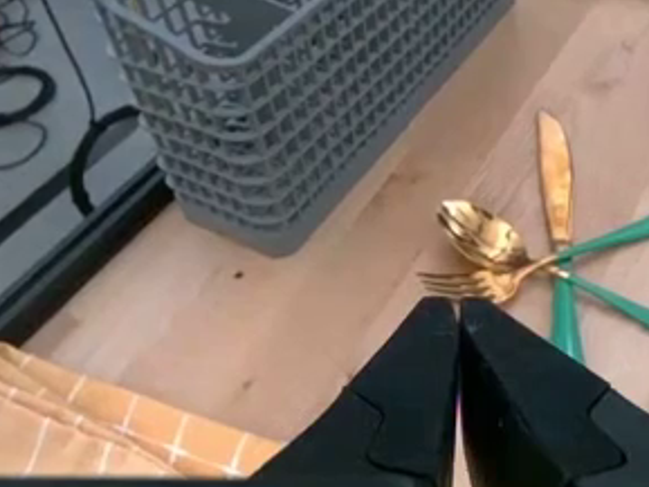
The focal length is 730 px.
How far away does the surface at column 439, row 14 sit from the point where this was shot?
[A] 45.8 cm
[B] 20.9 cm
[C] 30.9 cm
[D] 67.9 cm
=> A
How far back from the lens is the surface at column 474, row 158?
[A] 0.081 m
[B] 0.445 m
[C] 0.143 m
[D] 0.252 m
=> B
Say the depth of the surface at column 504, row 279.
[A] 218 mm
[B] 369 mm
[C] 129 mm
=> B
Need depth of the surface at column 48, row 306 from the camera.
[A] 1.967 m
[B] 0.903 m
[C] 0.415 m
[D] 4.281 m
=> C
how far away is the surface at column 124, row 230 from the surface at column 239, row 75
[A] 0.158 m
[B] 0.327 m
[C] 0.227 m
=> A
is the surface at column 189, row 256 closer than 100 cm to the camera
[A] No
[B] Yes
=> B
